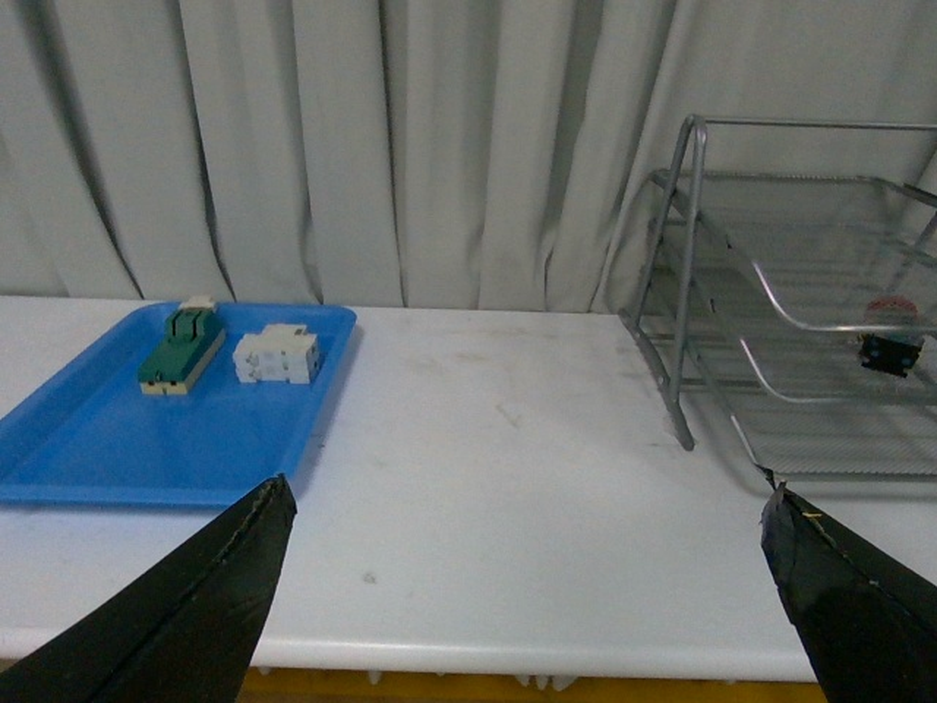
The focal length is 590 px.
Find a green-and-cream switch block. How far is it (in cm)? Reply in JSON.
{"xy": [180, 347], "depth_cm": 61.1}
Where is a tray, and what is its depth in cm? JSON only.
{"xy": [88, 441], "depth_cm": 52.1}
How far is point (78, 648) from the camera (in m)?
0.062
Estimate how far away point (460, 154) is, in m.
0.652
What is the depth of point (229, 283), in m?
0.755
